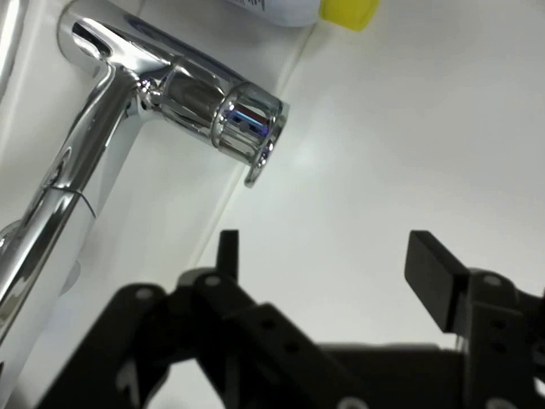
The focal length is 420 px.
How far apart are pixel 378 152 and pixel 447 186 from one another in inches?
2.18

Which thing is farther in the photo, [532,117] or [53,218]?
[532,117]

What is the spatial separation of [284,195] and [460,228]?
13.9 cm

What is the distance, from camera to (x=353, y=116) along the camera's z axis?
33.5 cm

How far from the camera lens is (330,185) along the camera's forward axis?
0.35 meters

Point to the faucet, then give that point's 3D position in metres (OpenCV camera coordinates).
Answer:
[107,114], at (-0.113, -0.061, 0.278)

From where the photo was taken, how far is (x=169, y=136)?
1.229 ft

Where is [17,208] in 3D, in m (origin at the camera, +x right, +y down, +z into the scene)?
(-0.234, 0.004, 0.370)

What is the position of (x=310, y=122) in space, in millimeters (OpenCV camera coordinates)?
(31, -68, 347)

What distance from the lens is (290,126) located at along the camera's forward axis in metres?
0.35

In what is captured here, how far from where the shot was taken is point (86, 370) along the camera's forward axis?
0.08 m

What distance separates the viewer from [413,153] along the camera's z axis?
325mm

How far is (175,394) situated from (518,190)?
1.206ft

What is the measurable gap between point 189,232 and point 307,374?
0.32 meters

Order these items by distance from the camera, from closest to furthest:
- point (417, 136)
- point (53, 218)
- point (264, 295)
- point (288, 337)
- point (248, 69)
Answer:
1. point (288, 337)
2. point (53, 218)
3. point (417, 136)
4. point (248, 69)
5. point (264, 295)

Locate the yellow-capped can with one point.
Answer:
[300, 15]

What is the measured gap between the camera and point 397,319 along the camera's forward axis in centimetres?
34.4

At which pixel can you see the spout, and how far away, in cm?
[42, 232], 22.3 cm

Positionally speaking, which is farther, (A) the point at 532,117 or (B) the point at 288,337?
(A) the point at 532,117

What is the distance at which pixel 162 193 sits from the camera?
38.8 centimetres
